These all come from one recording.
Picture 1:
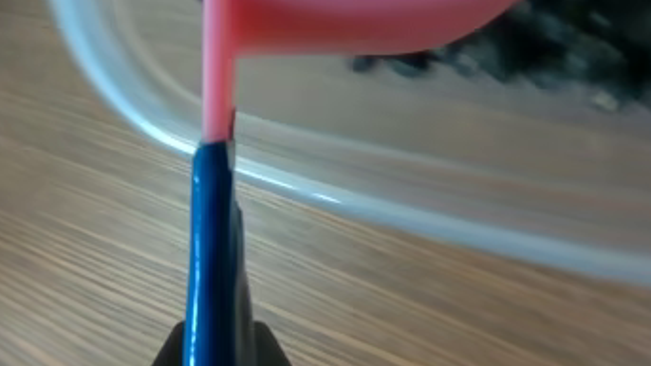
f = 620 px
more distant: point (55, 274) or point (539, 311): point (55, 274)
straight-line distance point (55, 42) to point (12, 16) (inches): 1.1
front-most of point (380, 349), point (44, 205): point (380, 349)
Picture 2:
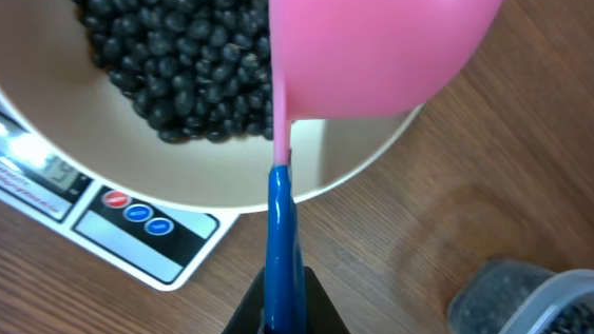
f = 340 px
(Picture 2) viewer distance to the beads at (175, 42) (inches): 5.9
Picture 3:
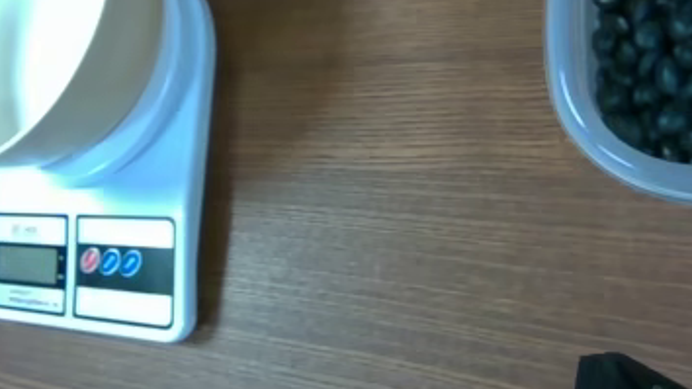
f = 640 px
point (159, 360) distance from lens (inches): 13.0
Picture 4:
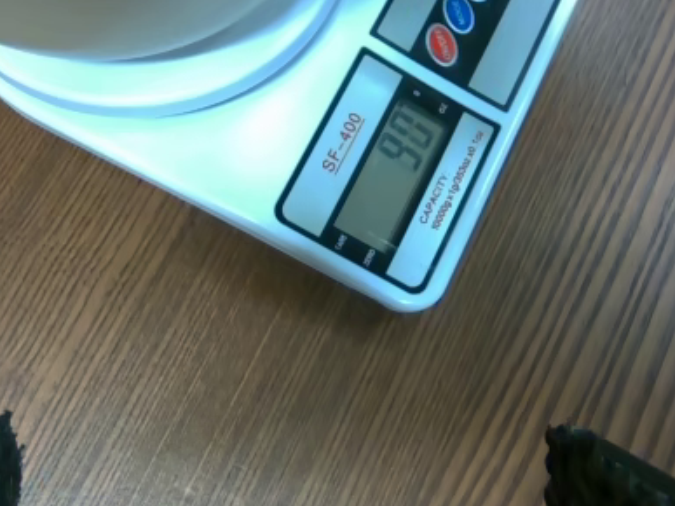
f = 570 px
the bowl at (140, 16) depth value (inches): 4.8
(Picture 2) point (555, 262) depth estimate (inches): 12.0
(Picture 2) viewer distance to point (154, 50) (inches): 5.8
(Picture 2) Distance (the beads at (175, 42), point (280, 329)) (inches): 5.2
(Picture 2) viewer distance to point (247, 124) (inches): 6.8
